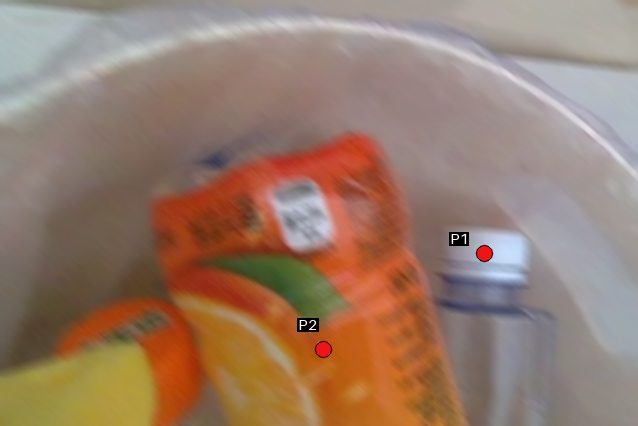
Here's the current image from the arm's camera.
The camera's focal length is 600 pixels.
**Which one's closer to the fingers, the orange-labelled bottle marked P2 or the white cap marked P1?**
orange-labelled bottle

